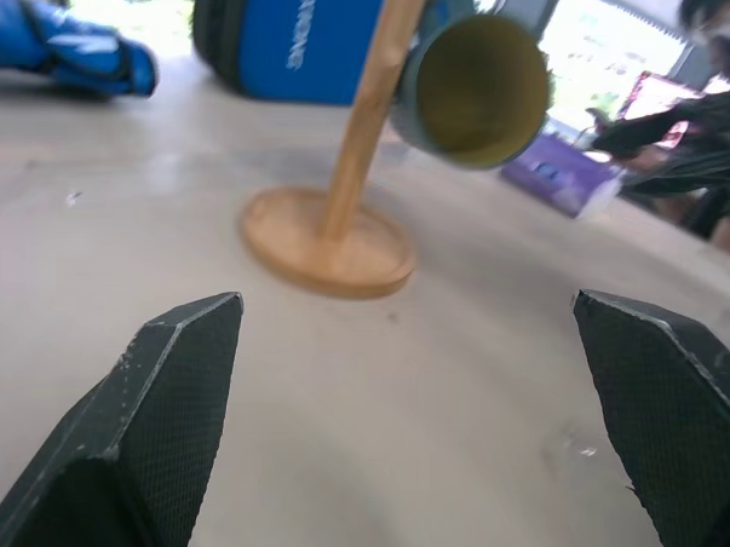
Weighing the point at <274, 295> against the point at <620, 407> for camera distance, the nearer is the point at <620, 407>.
Measured from the camera, the closer of the point at <344, 178> and the point at <679, 430> is the point at <679, 430>.
The point at <247, 11> lies at a distance from the point at <344, 178> of about 27.3 centimeters.
Seen from the camera, the point at <503, 229> lies at a depth of 44.9 centimeters.
The z-distance from the camera to the point at <205, 237> is 28.1 centimeters.
From the point at <503, 229> to the point at <274, 295> it is 26.6 centimeters.
The distance separating the point at <679, 430> and the point at <620, 407> is roughly 1.4 centimeters.
